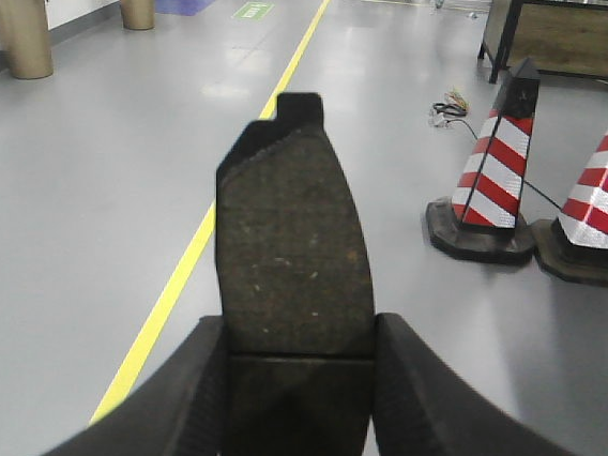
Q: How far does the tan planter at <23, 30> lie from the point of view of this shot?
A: roughly 2.99 m
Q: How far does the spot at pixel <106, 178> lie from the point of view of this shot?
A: roughly 2.20 m
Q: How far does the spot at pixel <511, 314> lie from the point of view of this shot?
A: roughly 1.66 m
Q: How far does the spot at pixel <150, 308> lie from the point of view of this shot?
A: roughly 1.57 m
